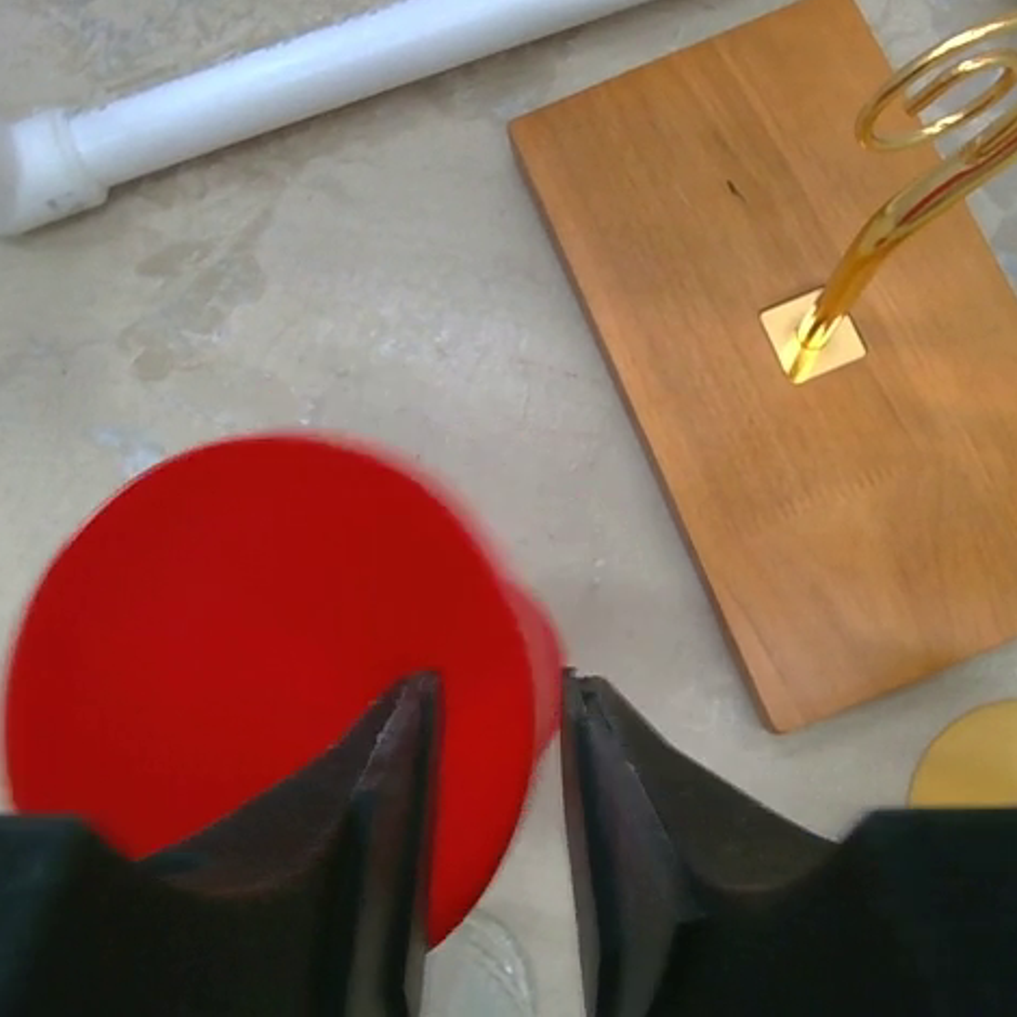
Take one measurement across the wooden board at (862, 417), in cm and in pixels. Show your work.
Physical size ≈ 20.9 cm
Opposite edges: (699, 46), (968, 656)
Size in pixels = √((968 - 699)² + (656 - 46)²) = 667 px
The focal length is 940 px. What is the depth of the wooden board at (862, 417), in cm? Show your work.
Distance = focal length × physical size / size in pixels = 940 × 20.9 / 667 = 29.5 cm
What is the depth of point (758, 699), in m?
0.275
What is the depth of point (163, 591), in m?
0.150
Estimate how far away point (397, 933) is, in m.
0.093
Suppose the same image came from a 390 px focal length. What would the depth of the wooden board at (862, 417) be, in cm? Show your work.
Distance = focal length × physical size / size in pixels = 390 × 20.9 / 667 = 12.2 cm
